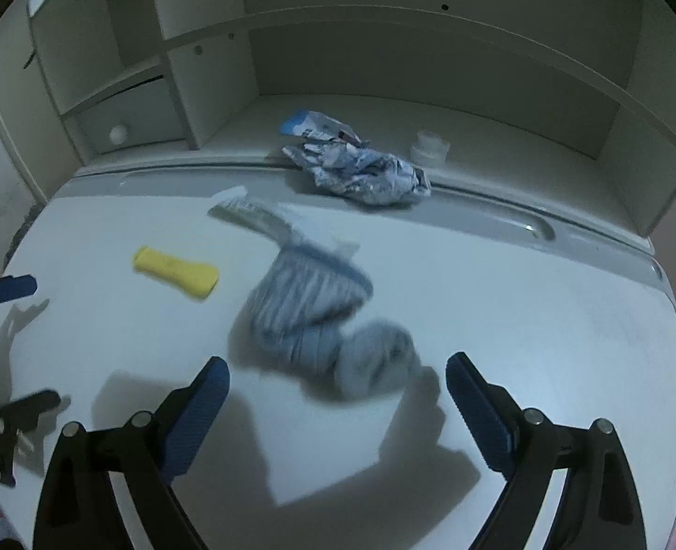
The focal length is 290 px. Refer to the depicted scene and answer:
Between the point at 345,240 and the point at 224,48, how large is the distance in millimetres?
262

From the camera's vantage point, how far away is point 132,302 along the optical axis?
0.149 metres

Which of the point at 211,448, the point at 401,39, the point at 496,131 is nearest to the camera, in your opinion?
the point at 211,448

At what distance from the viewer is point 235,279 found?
155 millimetres

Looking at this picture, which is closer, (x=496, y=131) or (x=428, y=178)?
(x=428, y=178)

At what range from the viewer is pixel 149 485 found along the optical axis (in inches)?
1.62

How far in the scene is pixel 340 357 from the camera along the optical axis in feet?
0.342

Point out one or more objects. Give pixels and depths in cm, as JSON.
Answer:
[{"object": "white tabletop", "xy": [547, 331], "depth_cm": 12.8}]

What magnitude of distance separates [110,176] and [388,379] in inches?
14.40

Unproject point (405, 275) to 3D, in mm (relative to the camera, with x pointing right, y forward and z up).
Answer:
(36, 152, 0)

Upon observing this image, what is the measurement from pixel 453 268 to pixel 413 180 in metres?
0.057

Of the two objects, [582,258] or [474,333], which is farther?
[582,258]

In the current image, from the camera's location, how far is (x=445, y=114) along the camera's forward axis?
0.269m

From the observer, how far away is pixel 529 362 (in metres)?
0.119

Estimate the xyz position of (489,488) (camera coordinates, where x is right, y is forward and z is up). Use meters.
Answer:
(0.068, 0.087, -0.095)

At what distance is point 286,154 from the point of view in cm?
20.2

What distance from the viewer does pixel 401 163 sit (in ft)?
0.532

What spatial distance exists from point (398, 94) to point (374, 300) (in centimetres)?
27.2
